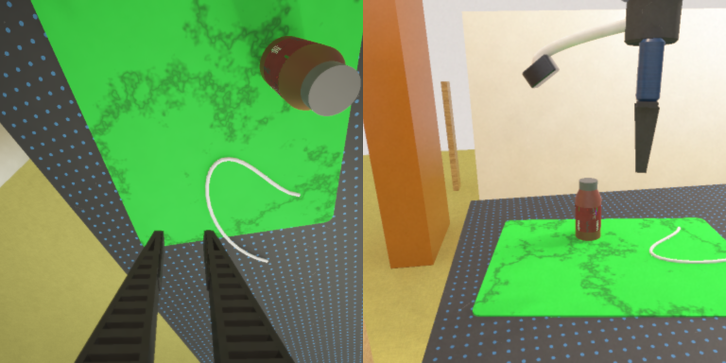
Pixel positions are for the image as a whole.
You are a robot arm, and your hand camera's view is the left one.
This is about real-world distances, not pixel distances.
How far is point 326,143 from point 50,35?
0.290 m

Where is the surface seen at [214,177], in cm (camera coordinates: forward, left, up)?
(30.1, -4.1, 0.5)

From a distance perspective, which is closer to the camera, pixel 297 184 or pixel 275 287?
pixel 297 184

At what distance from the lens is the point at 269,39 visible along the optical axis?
8.60 inches

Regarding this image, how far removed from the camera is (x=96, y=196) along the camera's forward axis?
0.324m

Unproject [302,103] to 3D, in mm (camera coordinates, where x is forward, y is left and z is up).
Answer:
(170, -82, 53)

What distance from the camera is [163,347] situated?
6.851 feet

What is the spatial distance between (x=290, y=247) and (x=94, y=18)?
368 millimetres

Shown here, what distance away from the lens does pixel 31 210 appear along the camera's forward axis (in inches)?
49.43

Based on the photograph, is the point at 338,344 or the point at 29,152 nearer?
the point at 29,152

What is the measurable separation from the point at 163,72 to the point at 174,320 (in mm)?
455

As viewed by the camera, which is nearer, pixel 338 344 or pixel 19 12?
pixel 19 12

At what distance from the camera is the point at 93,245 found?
54.83 inches

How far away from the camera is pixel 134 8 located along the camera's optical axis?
0.209 meters

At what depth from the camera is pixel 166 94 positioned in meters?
0.248

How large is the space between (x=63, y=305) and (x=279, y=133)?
193.5 centimetres

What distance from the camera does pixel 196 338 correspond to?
540 mm
